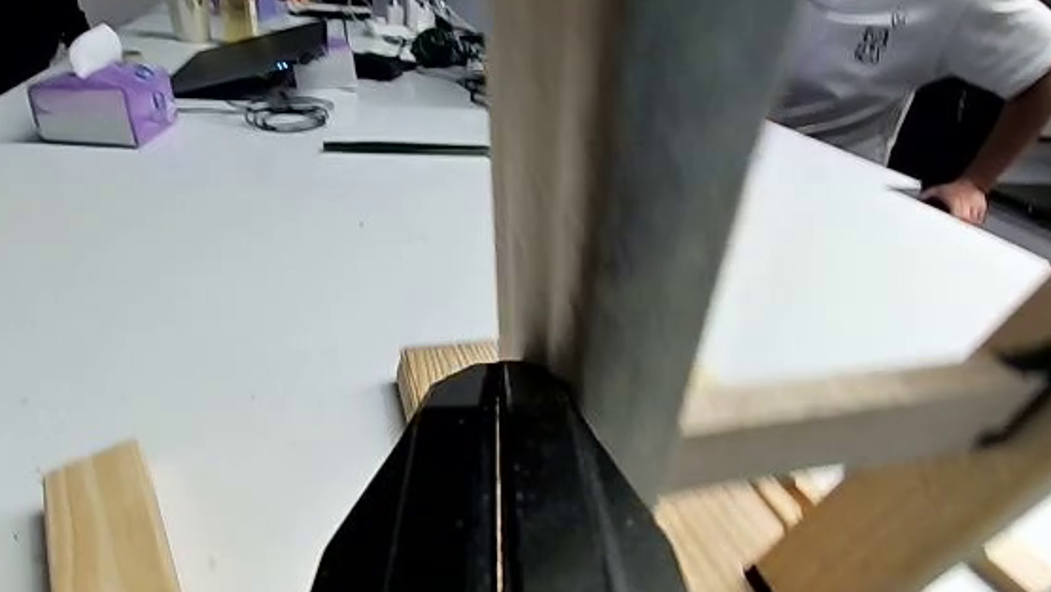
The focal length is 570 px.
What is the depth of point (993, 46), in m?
0.96
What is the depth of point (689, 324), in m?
0.08
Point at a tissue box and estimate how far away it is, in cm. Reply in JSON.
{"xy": [120, 106], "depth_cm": 56.6}
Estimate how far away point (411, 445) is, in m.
0.08
